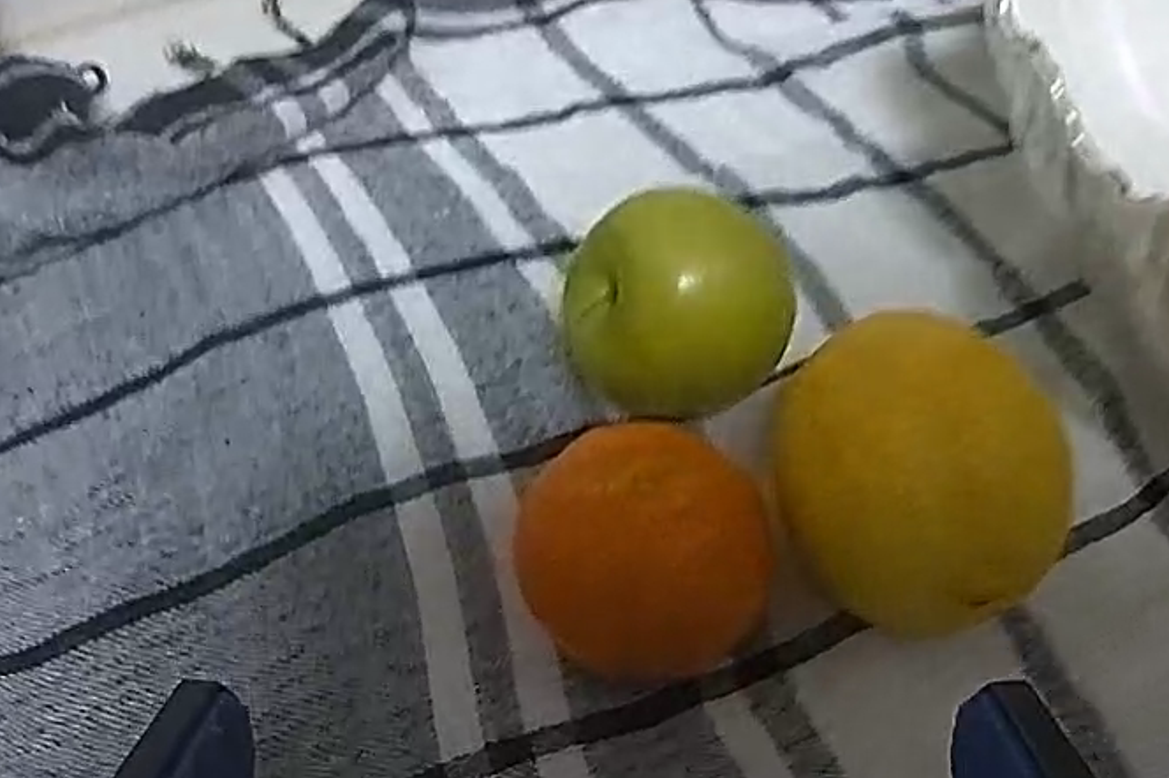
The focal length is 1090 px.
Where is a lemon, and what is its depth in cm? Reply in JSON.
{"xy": [923, 470], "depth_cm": 17.3}
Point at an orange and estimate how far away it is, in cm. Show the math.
Pixel: (638, 534)
Edges: (551, 460), (734, 643)
Apparent size = √((734 - 551)² + (643 - 460)²) = 259 px
Actual size ≈ 4.4 cm
Depth = focal length × actual size / apparent size = 1090 × 4.4 / 259 = 18.5 cm
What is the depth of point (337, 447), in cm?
22.7
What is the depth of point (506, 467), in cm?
22.6
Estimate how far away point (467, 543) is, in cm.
21.2
